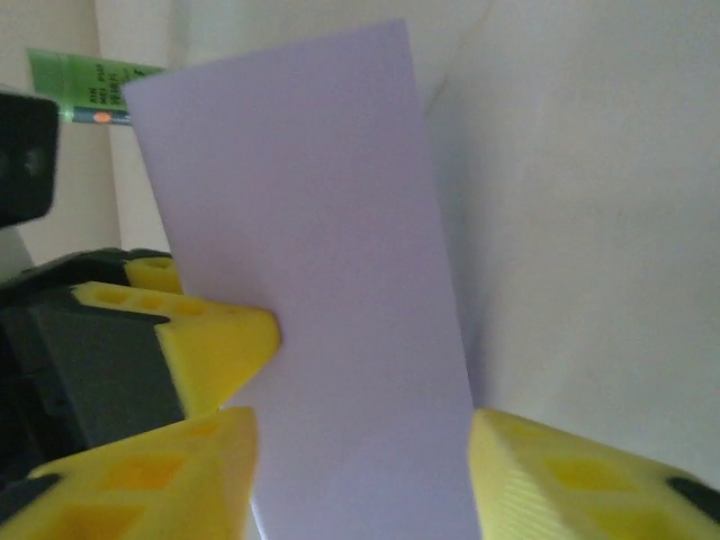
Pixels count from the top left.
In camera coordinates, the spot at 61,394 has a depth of 130 mm.
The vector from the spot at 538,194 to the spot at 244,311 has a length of 103 mm.
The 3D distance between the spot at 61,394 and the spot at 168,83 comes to 99 mm.
